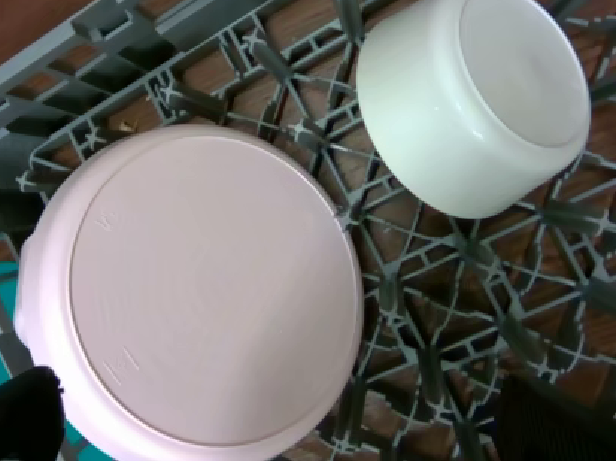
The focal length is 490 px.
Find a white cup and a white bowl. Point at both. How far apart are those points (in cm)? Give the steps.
White cup: at (476, 97), depth ≈ 19.8 cm
White bowl: at (187, 318), depth ≈ 22.4 cm
Difference in the image plane ≈ 15.6 cm
Depth difference = 22.4 − 19.8 = 2.6 cm
Distance = √(difference in the image plane² + depth difference²) = √(15.6² + 2.6²) = 15.8 cm
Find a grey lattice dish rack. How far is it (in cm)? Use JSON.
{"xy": [539, 291], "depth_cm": 30.1}
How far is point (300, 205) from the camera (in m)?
0.274
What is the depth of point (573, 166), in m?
0.287
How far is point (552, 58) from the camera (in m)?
0.223
